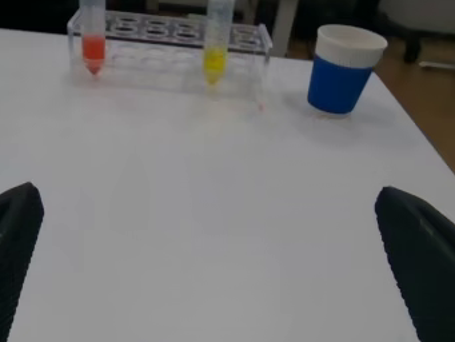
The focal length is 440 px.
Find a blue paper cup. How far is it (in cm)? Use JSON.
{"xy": [350, 47], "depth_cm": 46.5}
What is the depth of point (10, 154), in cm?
41.5
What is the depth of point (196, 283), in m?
0.314
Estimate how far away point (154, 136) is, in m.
0.462
